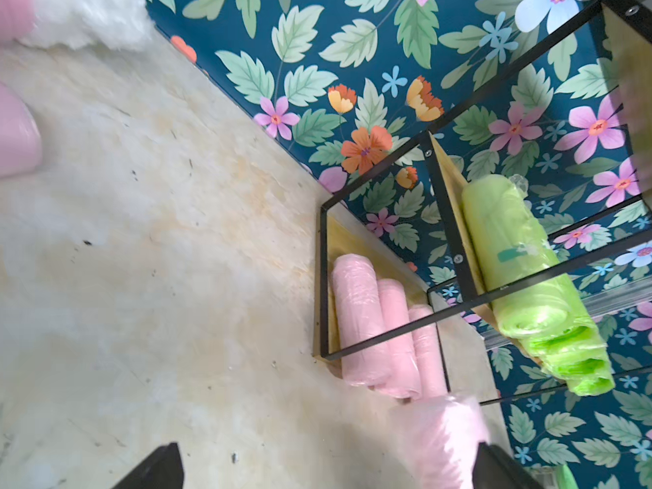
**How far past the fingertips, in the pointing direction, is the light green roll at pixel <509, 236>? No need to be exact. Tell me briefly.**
Looks like 192 millimetres.

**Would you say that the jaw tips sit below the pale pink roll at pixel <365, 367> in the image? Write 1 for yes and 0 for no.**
1.

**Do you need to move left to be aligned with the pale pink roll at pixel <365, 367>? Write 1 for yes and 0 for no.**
0

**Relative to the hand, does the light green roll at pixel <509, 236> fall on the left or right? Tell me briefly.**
Right, that's it.

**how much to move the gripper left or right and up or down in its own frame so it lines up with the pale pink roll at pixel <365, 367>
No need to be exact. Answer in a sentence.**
You'd move 31 millimetres to the right and 141 millimetres down.

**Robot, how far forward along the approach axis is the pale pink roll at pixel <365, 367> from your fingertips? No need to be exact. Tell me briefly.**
197 millimetres along the approach axis.

